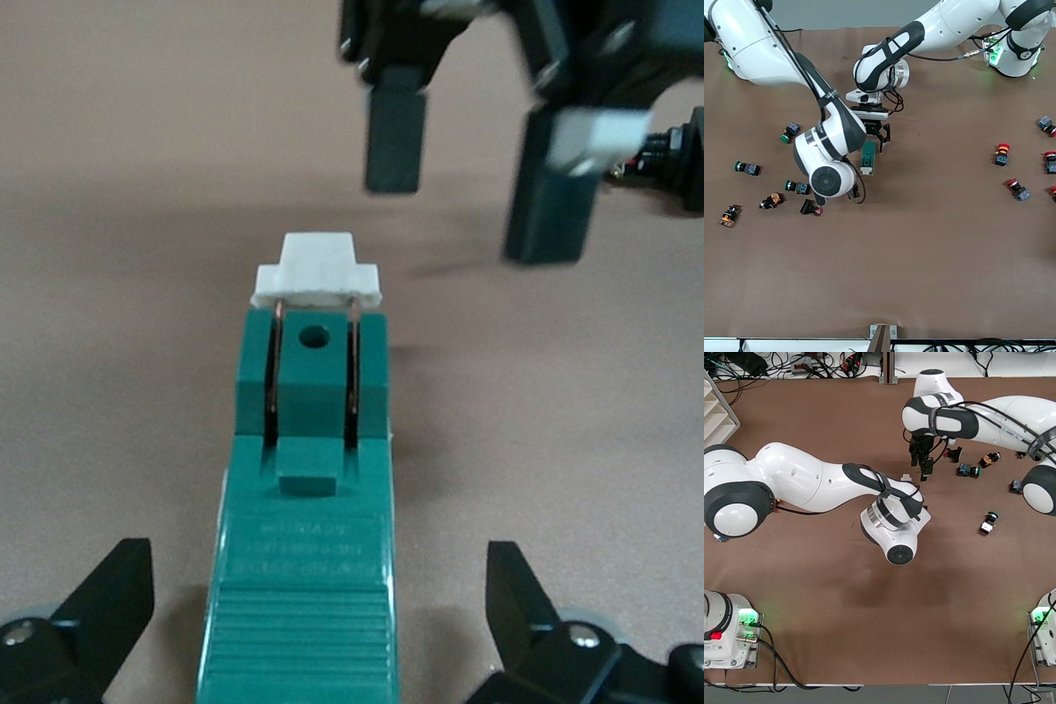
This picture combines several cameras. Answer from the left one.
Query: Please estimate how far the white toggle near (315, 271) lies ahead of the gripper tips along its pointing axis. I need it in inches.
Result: 0.7 in.
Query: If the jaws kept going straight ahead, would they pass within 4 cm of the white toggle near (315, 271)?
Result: No.
